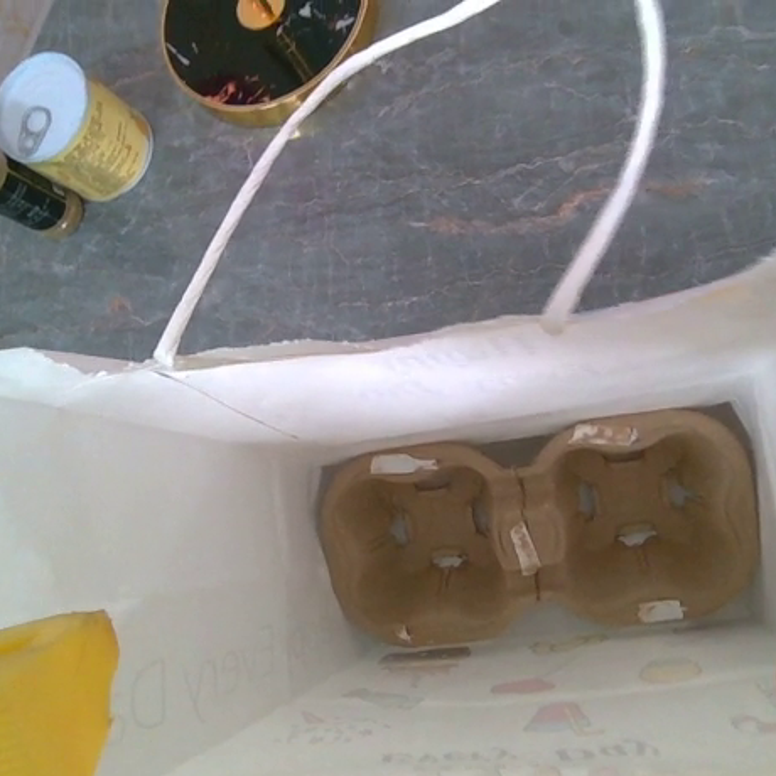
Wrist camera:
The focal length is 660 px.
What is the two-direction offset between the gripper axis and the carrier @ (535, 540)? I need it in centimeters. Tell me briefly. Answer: Go 4.2cm right and 13.0cm down.
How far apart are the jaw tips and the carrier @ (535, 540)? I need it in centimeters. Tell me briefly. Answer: The carrier @ (535, 540) sits 23.4cm from the gripper's fingertips.
